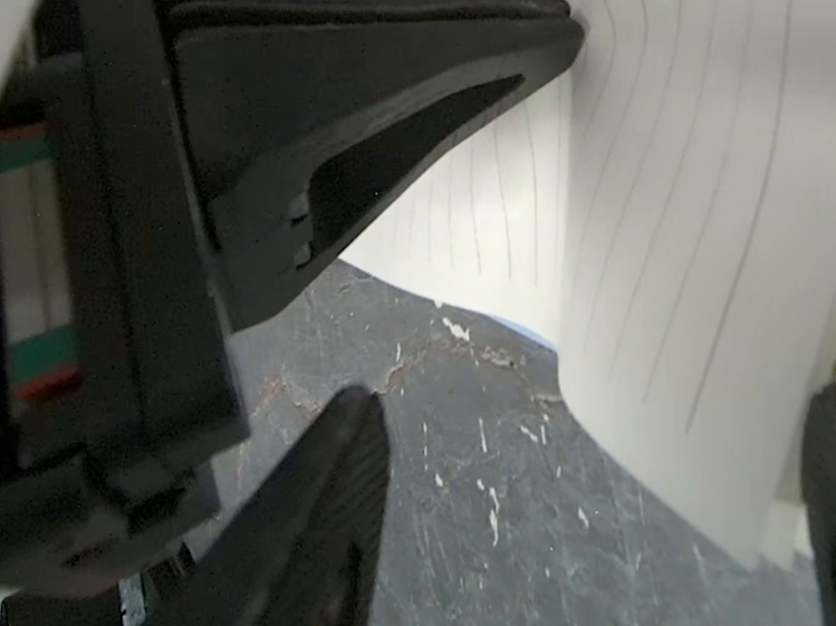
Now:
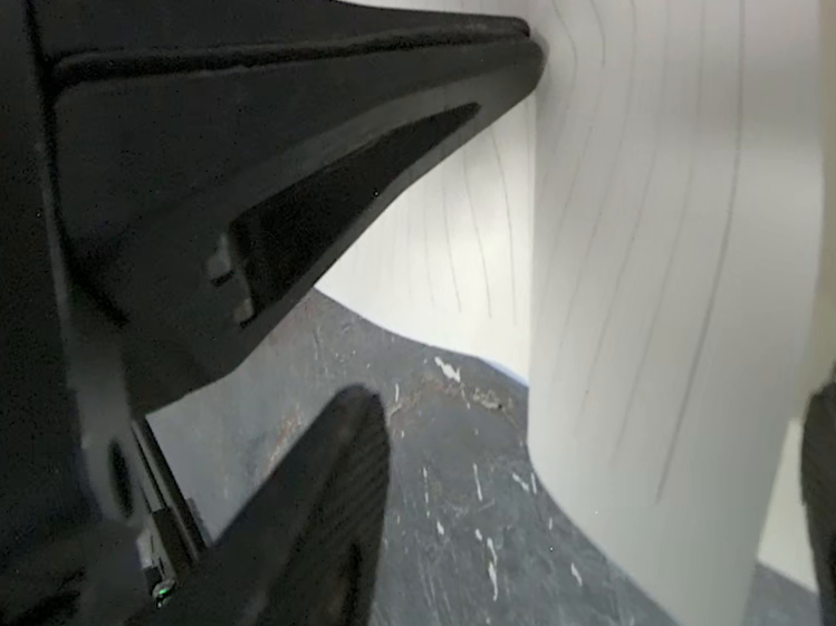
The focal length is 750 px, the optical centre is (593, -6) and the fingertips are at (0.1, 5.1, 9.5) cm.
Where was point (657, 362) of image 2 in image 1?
[687, 317]
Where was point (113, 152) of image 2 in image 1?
[228, 92]
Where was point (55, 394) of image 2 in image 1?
[200, 300]
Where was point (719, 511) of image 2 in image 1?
[744, 440]
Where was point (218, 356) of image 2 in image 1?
[274, 297]
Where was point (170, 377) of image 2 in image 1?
[247, 307]
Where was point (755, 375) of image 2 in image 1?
[783, 327]
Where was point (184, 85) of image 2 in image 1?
[284, 36]
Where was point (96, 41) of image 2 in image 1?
out of view
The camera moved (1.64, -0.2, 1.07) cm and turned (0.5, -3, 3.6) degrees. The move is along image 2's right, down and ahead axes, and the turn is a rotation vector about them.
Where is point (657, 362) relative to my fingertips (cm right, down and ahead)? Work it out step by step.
Same point in image 1: (687, 317)
Lens distortion: small
With the camera's turn undone = (687, 317) rotated by (-0.5, 3, -3.6) degrees = (748, 320)
Disparity in x = 748 − 657 = 91 px
Pixels from centre = 748 − 593 = 155 px
Depth = (focal length × move right − pixels from centre × move ahead) ÷ disparity = (750 × 1.64 − 155 × 1.07) ÷ 91 = (1230 − 165.85) ÷ 91 = 1064.15 ÷ 91 = 11.7 cm
Right of the camera ≈ 1.0 cm
Down from the camera ≈ 5.3 cm
From the fingertips = (right, down, depth) − fingertips = (1.0, 5.3, 11.7) − (0.1, 5.1, 9.5) = (0.9, 0.2, 2.2) cm
Would closing now pinch that exact spot? no
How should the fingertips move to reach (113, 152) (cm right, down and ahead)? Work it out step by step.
Same point in image 1: (228, 92)
Lens distortion: small
With the camera's turn undone = (228, 92) rotated by (-0.5, 3, -3.6) degrees = (282, 117)
Disparity in x = 282 − 113 = 169 px
Pixels from centre = 282 − 593 = -311 px
Depth = (focal length × move right − pixels from centre × move ahead) ÷ disparity = (750 × 1.64 − (-311) × 1.07) ÷ 169 = (1230 − (-332.77)) ÷ 169 = 1562.77 ÷ 169 = 9.2 cm
Right of the camera = (x − centre x) × depth ÷ focal length = (113 − 593) × 9.2 ÷ 750 = -5.9 cm
Down from the camera = (y − centre y) × depth ÷ focal length = (152 − (-6)) × 9.2 ÷ 750 = 1.9 cm
From the fingertips = (right, down, depth) − fingertips = (-5.9, 1.9, 9.2) − (0.1, 5.1, 9.5) = (-6.0, -3.2, -0.3) cm
Would closing now pinch that exact spot? no
